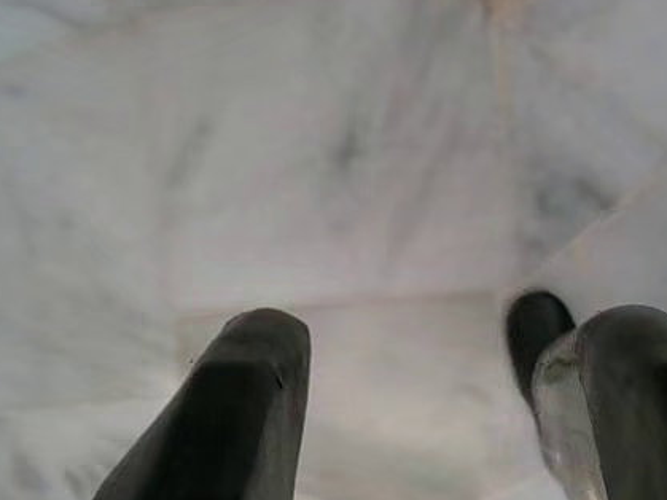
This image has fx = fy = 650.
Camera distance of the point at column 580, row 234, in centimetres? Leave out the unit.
60.8
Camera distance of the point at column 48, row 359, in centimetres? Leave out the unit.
81.4
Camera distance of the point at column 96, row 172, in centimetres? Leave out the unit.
79.3
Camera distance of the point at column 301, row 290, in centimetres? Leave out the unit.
67.8
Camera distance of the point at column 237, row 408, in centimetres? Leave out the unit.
6.9
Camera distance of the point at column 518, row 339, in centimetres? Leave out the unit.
60.1
